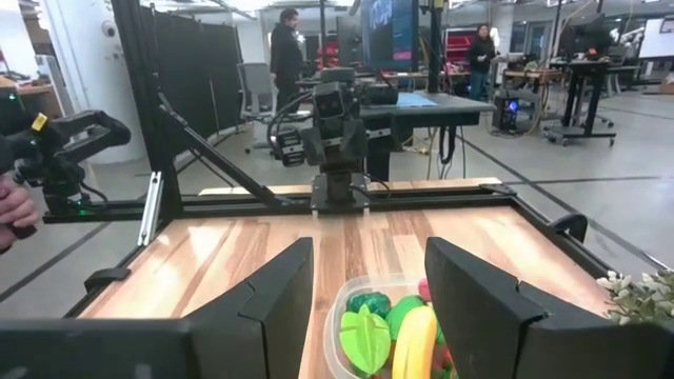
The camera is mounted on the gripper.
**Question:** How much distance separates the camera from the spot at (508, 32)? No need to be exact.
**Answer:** That's 4.8 m.

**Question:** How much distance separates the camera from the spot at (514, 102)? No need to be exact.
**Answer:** That's 4.7 m.

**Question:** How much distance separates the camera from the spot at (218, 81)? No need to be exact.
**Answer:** That's 4.4 m.

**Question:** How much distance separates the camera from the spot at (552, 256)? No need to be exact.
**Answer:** That's 0.5 m.

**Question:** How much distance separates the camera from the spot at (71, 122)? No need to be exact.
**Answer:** That's 0.7 m.

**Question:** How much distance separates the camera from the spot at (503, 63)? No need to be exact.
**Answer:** That's 4.9 m.

